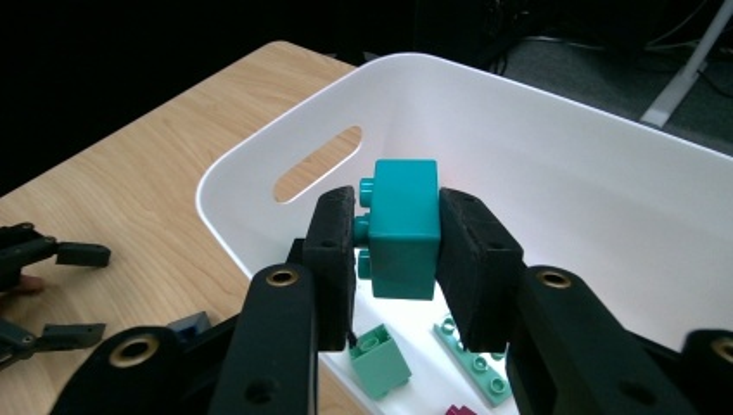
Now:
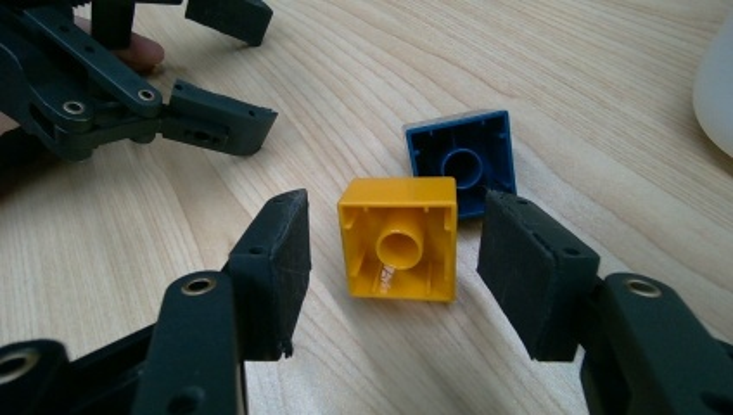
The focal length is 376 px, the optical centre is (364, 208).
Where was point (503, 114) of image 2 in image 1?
[193, 326]
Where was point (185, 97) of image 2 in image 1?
[50, 334]
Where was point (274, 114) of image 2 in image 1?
[103, 326]
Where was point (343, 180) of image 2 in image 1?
hidden
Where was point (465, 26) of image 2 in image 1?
[218, 249]
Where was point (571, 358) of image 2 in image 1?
on the gripper
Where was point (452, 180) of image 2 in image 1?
hidden
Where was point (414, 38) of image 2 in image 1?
[191, 258]
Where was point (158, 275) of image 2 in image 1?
out of view
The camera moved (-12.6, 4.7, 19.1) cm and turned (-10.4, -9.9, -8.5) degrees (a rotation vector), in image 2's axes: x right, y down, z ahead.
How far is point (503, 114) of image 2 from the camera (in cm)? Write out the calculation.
Match in image 1: (193, 326)
Lens distortion: small
With the camera's turn undone = (193, 326) rotated by (10.4, 9.9, 8.5) degrees = (261, 230)
Shift in x = 261 - 503 = -242 px
Pixels from centre = 261 - 364 = -103 px
Depth = (focal length * move right - pixels from centre * move ahead) / shift = (376 * (-12.6) - (-103) * 19.1) / (-242) = (-4737.6 - (-1967.3)) / (-242) = -2770.3 / (-242) = 11.4 cm
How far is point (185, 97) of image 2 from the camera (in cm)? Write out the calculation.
Match in image 1: (50, 334)
Lens distortion: small
With the camera's turn undone = (50, 334) rotated by (10.4, 9.9, 8.5) degrees = (146, 216)
Shift in y = 216 - 97 = 119 px
Pixels from centre = 216 - 208 = 8 px
Depth = (focal length * move down - pixels from centre * move ahead) / shift = (376 * 4.7 - 8 * 19.1) / 119 = (1767.2 - 152.8) / 119 = 1614.4 / 119 = 13.6 cm
